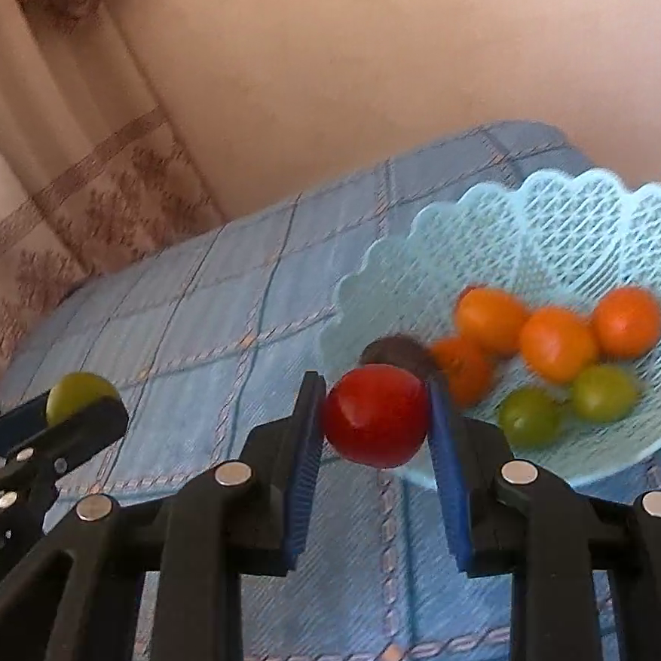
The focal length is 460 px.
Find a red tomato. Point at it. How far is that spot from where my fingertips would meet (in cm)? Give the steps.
Where the fingertips would meet: pixel (375, 399), depth: about 12.9 cm
Red tomato: pixel (378, 411), depth: about 10.8 cm
Ahead = object depth - fingertip depth = 10.8 - 12.9 = -2.1 cm
Right of the fingertips: about 0.1 cm
Down from the fingertips: about -0.3 cm
Total distance = sqrt(ahead^2 + right^2 + down^2) = sqrt((-2.1)^2 + 0.1^2 + (-0.3)^2) = 2.1 cm
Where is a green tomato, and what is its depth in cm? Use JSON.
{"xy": [77, 390], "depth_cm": 15.6}
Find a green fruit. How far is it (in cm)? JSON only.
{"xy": [604, 394], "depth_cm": 18.0}
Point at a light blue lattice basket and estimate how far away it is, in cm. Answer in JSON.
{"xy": [563, 237], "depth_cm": 28.2}
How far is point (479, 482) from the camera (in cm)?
8.1
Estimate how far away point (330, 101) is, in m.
1.140
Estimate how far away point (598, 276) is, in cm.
26.1
